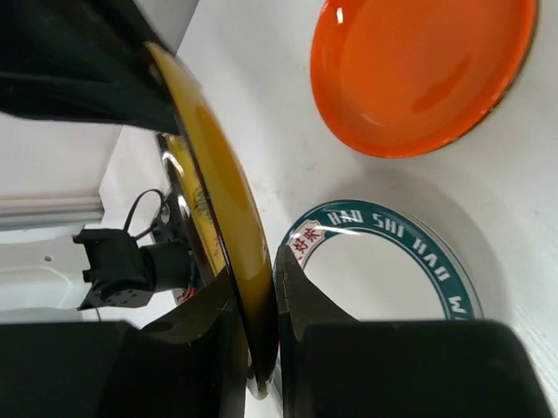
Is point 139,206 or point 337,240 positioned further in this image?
point 139,206

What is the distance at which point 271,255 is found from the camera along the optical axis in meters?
0.379

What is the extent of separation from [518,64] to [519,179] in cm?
6.5

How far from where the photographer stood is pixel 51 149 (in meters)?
0.629

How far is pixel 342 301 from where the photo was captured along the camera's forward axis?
30.7cm

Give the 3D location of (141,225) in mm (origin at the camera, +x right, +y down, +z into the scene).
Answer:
(-229, 28, 611)

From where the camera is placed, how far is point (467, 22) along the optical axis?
0.720 ft

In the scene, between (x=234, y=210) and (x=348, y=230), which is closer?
(x=234, y=210)

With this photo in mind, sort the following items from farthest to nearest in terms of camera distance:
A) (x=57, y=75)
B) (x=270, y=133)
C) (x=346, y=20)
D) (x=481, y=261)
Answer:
(x=270, y=133) > (x=346, y=20) > (x=481, y=261) > (x=57, y=75)

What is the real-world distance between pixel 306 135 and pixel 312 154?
0.060 feet

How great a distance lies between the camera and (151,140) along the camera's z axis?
0.566 m

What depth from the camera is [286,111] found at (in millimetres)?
352

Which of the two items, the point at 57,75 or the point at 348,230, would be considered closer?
the point at 57,75

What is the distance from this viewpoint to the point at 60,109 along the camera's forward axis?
161mm

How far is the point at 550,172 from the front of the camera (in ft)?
0.667

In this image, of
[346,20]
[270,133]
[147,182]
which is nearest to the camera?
[346,20]

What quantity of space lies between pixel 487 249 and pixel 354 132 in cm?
11.8

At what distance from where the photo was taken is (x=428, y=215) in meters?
0.257

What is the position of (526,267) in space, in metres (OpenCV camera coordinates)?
(0.146, 0.035, 0.215)

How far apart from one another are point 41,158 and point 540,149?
708mm

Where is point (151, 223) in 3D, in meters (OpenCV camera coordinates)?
(-0.197, 0.023, 0.570)

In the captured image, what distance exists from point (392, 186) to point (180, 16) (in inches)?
17.69

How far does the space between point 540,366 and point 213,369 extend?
24.0 cm
